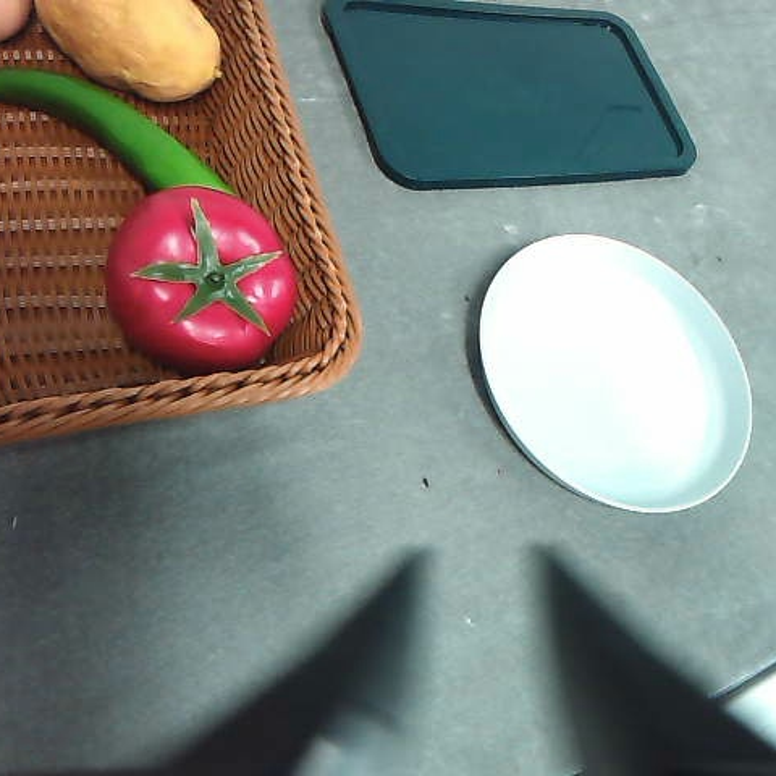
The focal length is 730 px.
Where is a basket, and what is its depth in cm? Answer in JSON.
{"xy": [301, 194], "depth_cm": 35.3}
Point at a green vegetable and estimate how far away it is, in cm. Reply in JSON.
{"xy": [107, 122], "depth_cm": 35.9}
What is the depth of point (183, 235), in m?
0.301
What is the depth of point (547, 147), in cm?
52.5
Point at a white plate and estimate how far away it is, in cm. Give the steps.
Location: (616, 369)
Edge pixels: (503, 264), (725, 486)
Apparent span = √((725 - 503)² + (486 - 264)²) = 314 px
True span ≈ 18.8 cm
Distance = focal length × true span / apparent span = 730 × 18.8 / 314 = 43.7 cm
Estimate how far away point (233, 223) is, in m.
0.312
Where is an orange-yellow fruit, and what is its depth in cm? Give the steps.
Location: (128, 39)
Edge pixels: (62, 50), (220, 50)
Apparent span = 220 - 62 = 158 px
True span ≈ 7.8 cm
Distance = focal length × true span / apparent span = 730 × 7.8 / 158 = 36.0 cm
